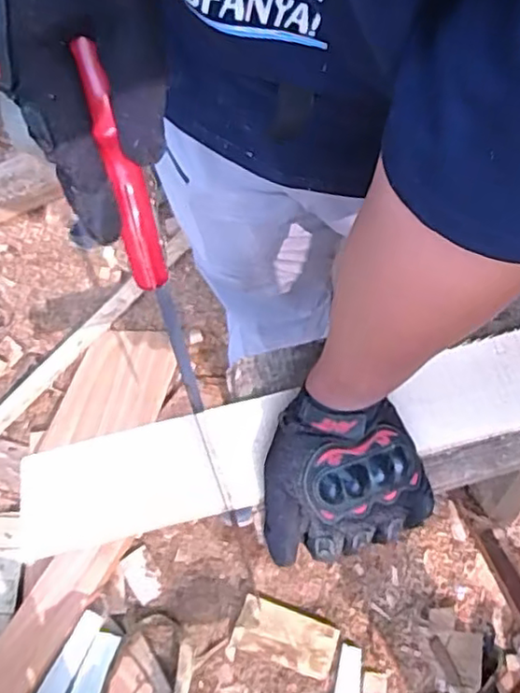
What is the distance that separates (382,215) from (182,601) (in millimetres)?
997

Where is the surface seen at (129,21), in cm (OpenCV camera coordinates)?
(-6.0, -15.1, 28.8)

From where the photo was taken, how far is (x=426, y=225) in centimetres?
28.2

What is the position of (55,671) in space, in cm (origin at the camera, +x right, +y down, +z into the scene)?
(-32.2, 51.7, 112.0)

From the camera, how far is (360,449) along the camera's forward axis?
1.612ft

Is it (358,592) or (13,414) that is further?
(13,414)

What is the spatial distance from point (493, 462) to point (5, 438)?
3.452ft

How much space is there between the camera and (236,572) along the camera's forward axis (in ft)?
3.785

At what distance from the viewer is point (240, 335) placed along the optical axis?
102.3 centimetres

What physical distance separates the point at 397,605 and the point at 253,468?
27.76 inches

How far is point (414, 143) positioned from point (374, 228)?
79 millimetres

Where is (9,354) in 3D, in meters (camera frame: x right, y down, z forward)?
(-0.508, 0.010, 1.374)

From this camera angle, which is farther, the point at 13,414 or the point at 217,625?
the point at 13,414

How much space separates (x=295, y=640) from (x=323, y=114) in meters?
0.931

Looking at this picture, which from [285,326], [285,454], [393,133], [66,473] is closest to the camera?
[393,133]

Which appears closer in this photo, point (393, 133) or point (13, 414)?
point (393, 133)

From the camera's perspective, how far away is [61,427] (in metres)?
1.246

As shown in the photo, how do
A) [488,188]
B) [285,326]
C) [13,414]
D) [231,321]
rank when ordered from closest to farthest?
[488,188], [285,326], [231,321], [13,414]

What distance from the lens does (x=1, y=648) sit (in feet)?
3.680

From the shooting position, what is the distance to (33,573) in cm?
118.3

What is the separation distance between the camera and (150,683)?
3.672 ft

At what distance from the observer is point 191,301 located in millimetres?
1349

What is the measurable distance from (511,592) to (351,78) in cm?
77.4
